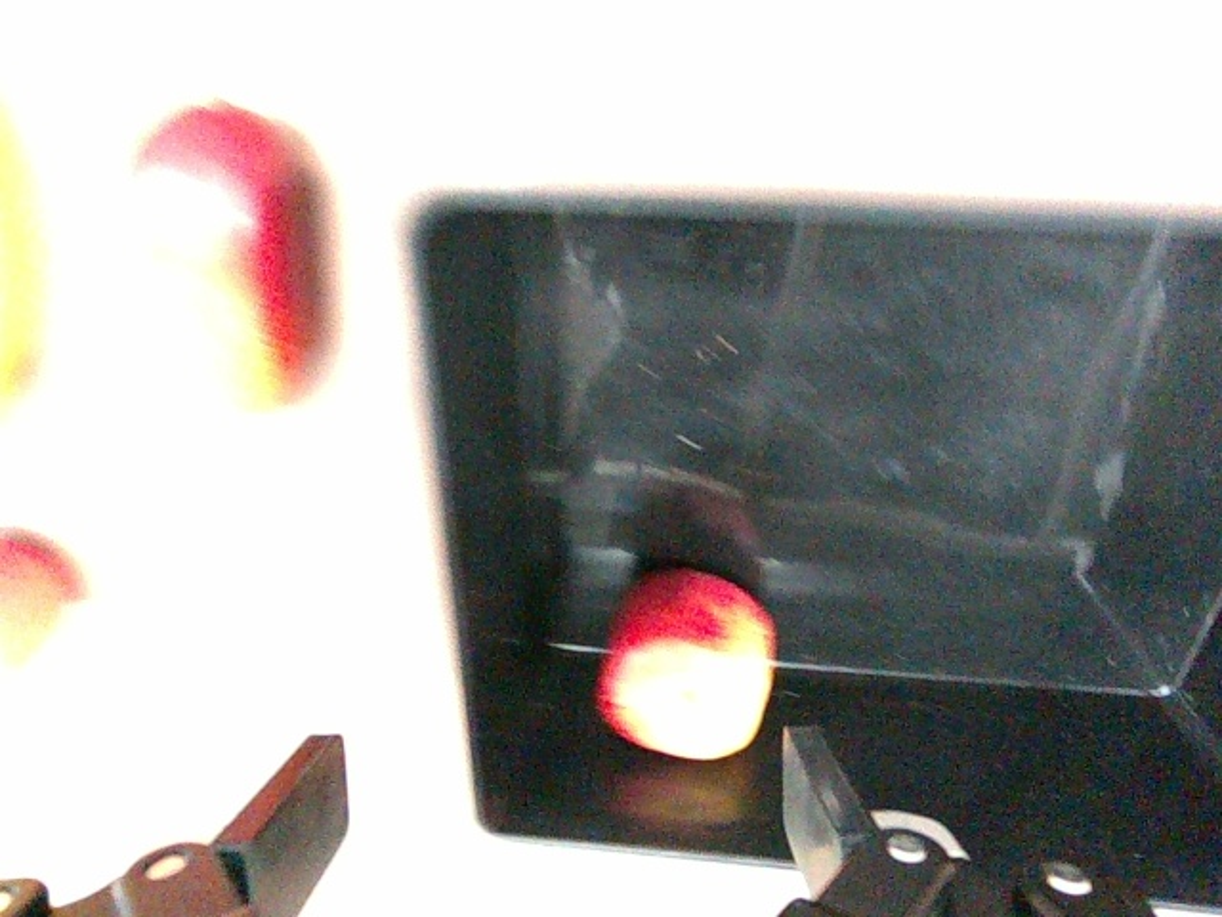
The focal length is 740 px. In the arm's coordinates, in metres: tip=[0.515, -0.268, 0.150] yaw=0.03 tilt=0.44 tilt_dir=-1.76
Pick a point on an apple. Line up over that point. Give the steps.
Apple: at (684, 677)
Going straight down, the gripper lands at: (629, 426)
Gap right in the picture ≈ 0.026 m
Gap up in the picture ≈ -0.079 m
Picture right, in the arm's axes = (cos(yaw), sin(yaw)) = (cos(0.03), sin(0.03)) = (1.000, 0.030)
Picture up, in the arm's axes = (-sin(yaw), cos(yaw)) = (-0.030, 1.000)
Move = gap right · picture right + gap up · picture up = 0.026 · (1.000, 0.030) + (-0.079) · (-0.030, 1.000) = (0.028, -0.078) m
Goal = tip + move = (0.515, -0.268) + (0.028, -0.078) = (0.543, -0.346) m
Distance to move = √(0.028² + (-0.078)²) = 0.083 m
Lined up already (within 0.02 m)? 0.083 ≥ 0.02, so no
